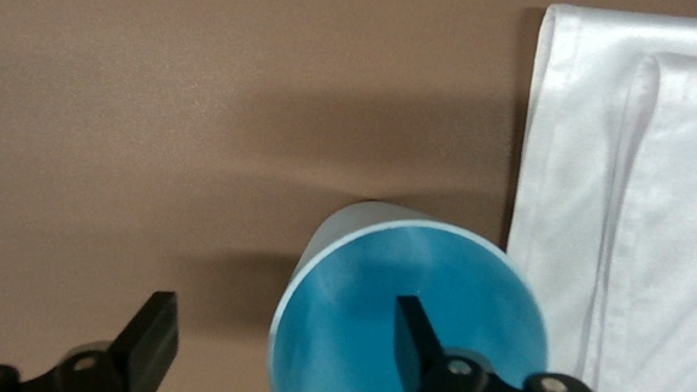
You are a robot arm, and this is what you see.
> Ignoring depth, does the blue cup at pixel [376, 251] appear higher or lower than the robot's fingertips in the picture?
Higher
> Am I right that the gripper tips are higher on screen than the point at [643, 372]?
Yes
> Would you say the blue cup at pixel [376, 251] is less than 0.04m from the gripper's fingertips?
No
